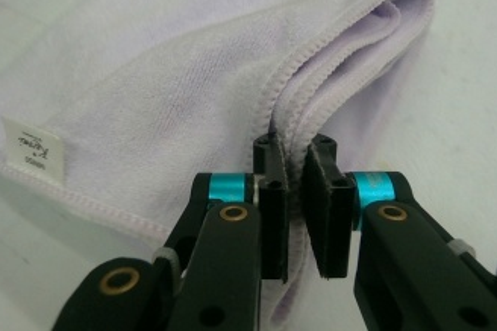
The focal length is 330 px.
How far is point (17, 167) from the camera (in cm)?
16.5
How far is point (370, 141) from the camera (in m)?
0.166
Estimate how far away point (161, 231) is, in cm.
12.6
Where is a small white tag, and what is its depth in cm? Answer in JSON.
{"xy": [34, 149], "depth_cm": 16.2}
